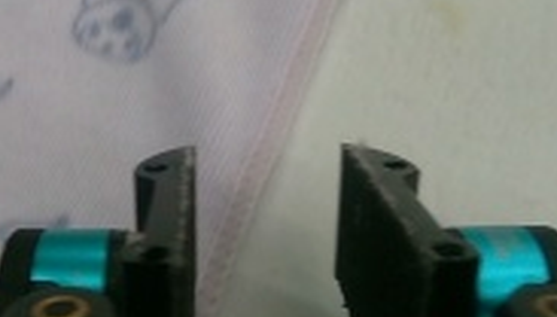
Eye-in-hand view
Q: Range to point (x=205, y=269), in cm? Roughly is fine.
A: About 12 centimetres
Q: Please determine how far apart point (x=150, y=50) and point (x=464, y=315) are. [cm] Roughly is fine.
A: About 9 centimetres
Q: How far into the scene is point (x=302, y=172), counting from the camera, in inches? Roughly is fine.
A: About 5 inches
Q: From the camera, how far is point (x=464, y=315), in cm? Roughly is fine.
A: About 8 centimetres
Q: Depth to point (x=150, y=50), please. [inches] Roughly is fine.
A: About 6 inches
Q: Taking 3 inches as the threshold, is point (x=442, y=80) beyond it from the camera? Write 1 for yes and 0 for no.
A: 1
